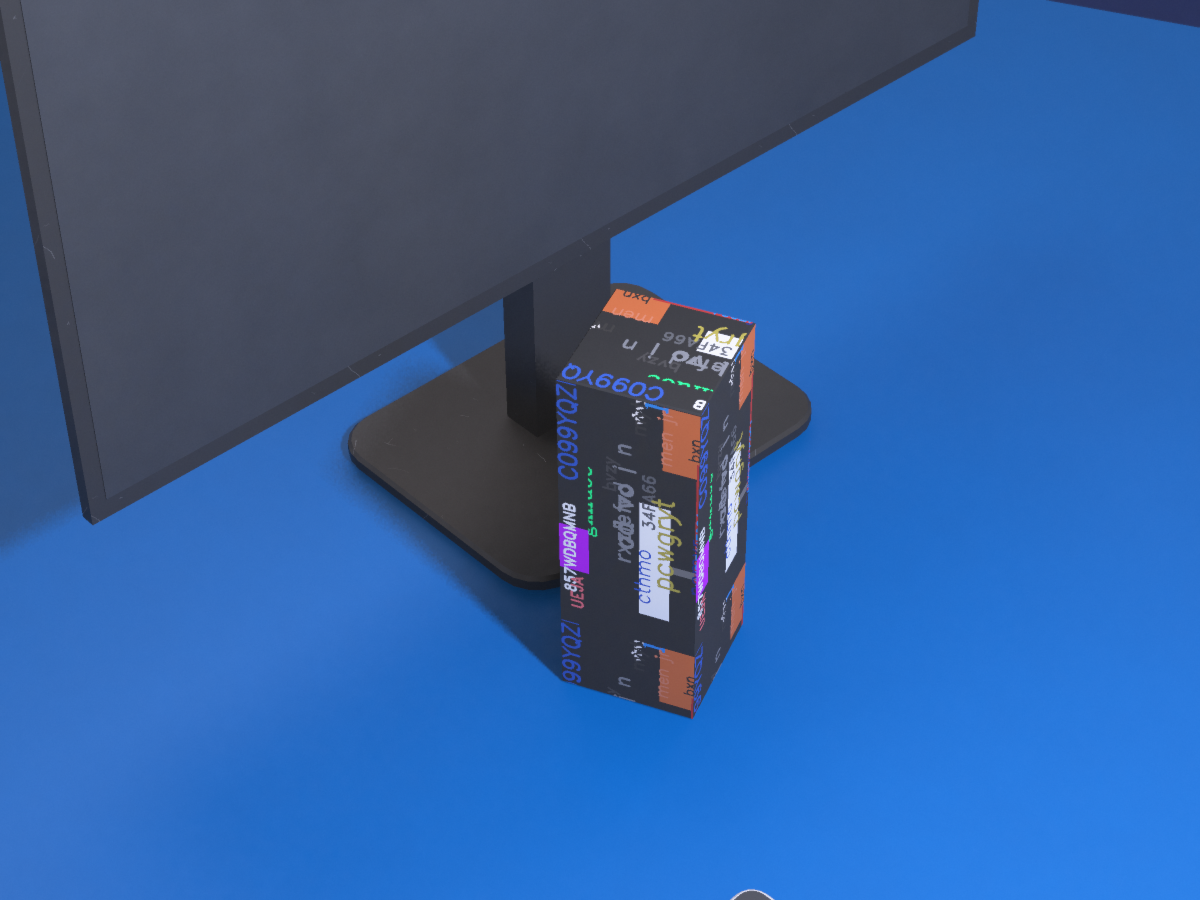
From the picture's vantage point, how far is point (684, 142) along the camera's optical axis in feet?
4.562

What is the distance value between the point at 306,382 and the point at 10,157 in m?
0.481

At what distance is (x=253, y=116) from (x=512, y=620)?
0.320 meters

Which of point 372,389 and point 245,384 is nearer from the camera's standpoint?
point 245,384

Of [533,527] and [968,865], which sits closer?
[968,865]

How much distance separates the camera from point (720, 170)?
1.426 m

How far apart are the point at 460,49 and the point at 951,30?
389mm

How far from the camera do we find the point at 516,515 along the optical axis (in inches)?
55.06

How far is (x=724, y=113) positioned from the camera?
1402 mm

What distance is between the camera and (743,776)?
127.2cm

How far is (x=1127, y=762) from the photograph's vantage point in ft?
4.190

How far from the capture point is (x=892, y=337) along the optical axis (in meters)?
1.527

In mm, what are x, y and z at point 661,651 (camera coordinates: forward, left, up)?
(1278, -30, -97)

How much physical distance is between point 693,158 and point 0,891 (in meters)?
0.518

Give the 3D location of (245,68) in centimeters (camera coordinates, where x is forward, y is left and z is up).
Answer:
(114.6, 15.4, 16.6)

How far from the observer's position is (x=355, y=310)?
4.182 feet

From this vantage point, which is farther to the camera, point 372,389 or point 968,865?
point 372,389

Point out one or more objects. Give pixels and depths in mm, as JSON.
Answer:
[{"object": "monitor", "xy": [391, 213], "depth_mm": 1258}]
